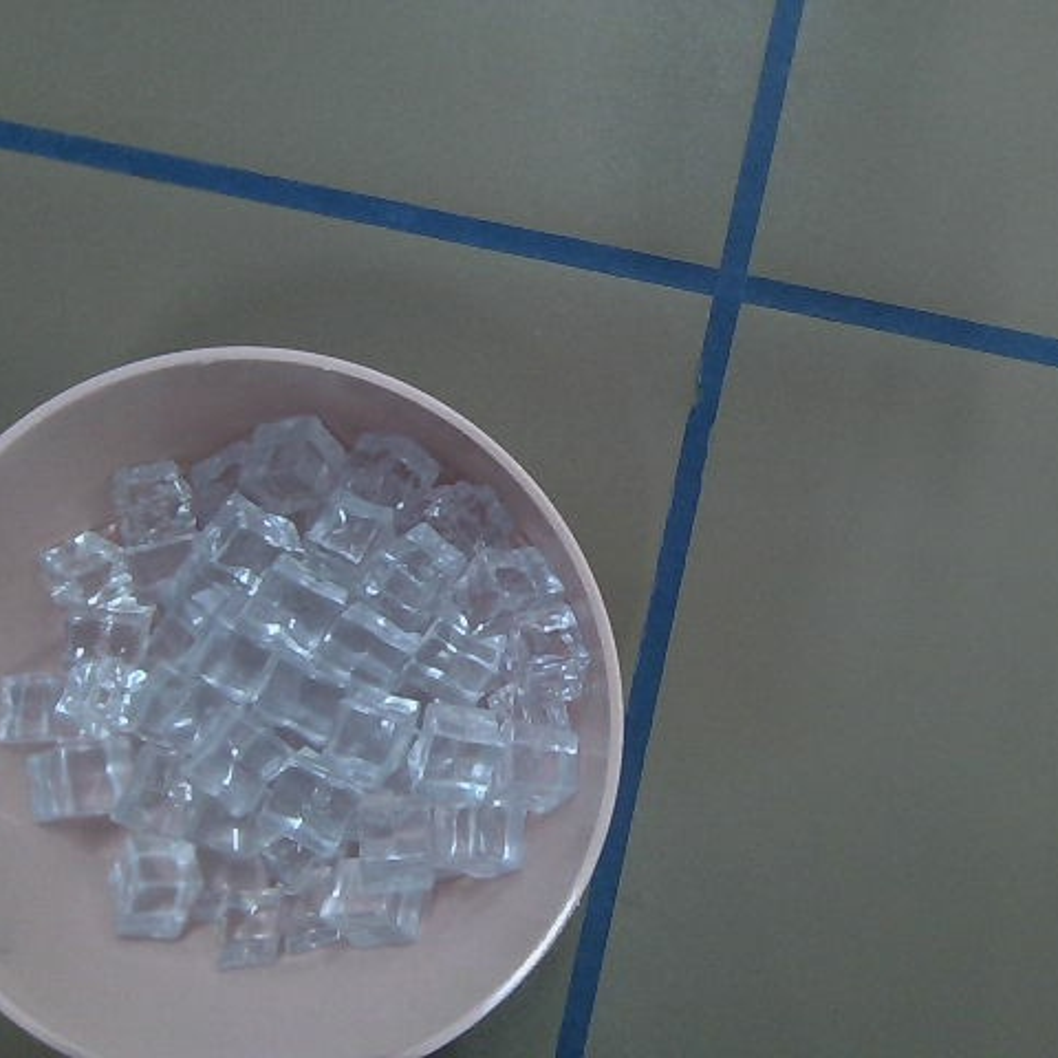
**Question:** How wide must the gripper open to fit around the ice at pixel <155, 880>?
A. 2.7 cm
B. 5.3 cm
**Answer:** A

